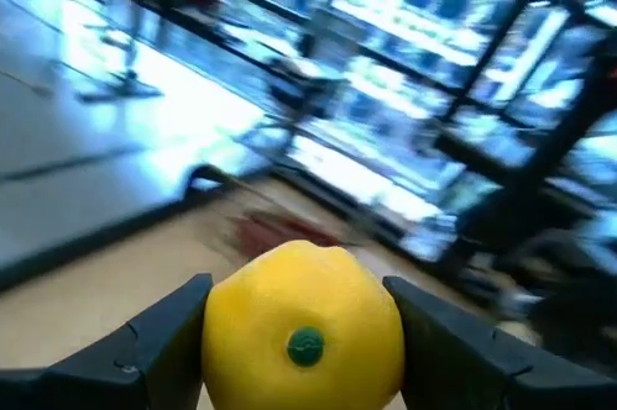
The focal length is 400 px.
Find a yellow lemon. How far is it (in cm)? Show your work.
Location: (303, 336)
Edges: (203, 342), (403, 342)
Apparent size = 403 − 203 = 200 px
True size ≈ 4.3 cm
Distance from the camera = focal length × true size / apparent size = 400 × 4.3 / 200 = 8.6 cm
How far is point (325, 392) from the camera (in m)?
0.078
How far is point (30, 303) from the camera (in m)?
0.383
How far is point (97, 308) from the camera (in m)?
0.404
